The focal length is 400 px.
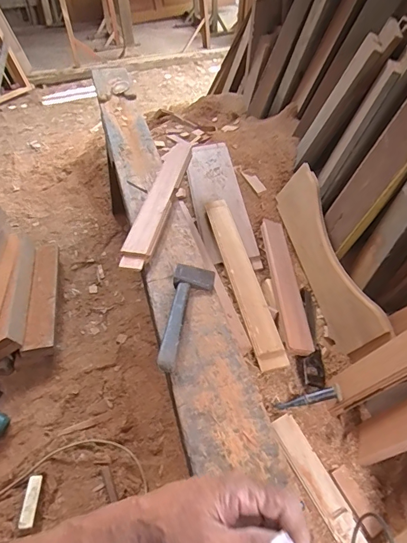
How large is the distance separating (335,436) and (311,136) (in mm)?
1066

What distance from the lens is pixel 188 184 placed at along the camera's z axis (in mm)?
1736

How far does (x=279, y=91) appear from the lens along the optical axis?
6.463 ft

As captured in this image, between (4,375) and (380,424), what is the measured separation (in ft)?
4.45

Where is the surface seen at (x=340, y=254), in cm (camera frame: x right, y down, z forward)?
(47.9, -5.8, 140.4)

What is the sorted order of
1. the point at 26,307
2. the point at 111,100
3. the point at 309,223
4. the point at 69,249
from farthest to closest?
the point at 69,249, the point at 111,100, the point at 26,307, the point at 309,223

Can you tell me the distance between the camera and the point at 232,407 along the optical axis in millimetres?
861

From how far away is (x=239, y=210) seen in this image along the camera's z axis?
1.60 meters

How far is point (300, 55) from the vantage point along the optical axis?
182.0 centimetres

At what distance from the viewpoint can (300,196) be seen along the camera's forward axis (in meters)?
1.52

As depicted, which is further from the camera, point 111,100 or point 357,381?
point 111,100

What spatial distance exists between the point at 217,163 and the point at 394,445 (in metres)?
1.28

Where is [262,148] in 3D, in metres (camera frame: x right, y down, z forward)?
(0.258, -0.539, 1.764)

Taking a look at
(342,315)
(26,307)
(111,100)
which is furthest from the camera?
(111,100)

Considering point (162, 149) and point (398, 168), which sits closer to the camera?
point (398, 168)

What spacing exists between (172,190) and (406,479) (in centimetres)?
107.8

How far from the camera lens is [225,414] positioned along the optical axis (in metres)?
0.85

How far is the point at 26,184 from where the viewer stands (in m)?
2.68

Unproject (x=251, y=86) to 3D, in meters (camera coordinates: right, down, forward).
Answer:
(0.277, -1.063, 2.309)

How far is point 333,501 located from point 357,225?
79.8 centimetres

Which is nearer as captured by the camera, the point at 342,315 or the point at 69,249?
the point at 342,315

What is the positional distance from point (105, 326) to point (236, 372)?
1.05 metres

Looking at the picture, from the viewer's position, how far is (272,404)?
3.743 ft
